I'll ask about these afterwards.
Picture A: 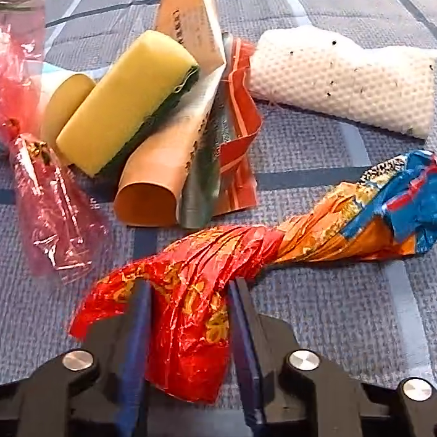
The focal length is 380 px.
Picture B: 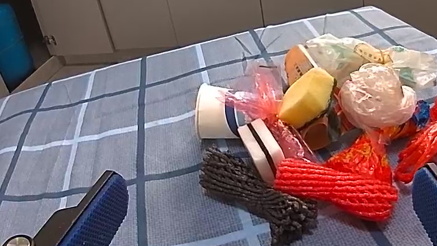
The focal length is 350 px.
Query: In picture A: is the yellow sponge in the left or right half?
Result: Left.
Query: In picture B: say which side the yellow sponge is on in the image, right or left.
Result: Right.
